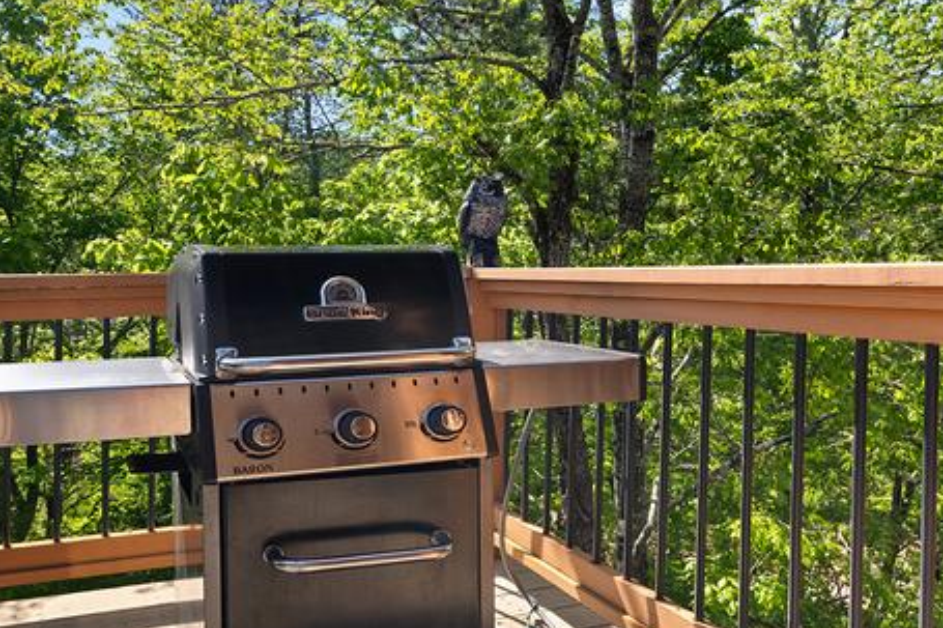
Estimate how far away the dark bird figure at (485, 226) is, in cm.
277.0
